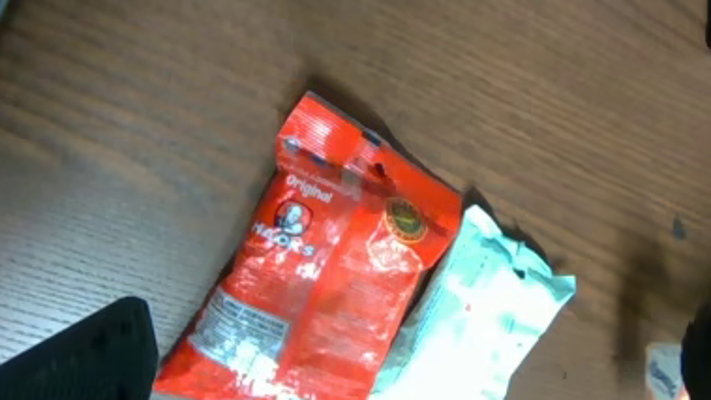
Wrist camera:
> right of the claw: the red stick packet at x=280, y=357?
no
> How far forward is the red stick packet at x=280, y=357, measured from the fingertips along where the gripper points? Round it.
0.14 m
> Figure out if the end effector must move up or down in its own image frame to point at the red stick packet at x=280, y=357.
down
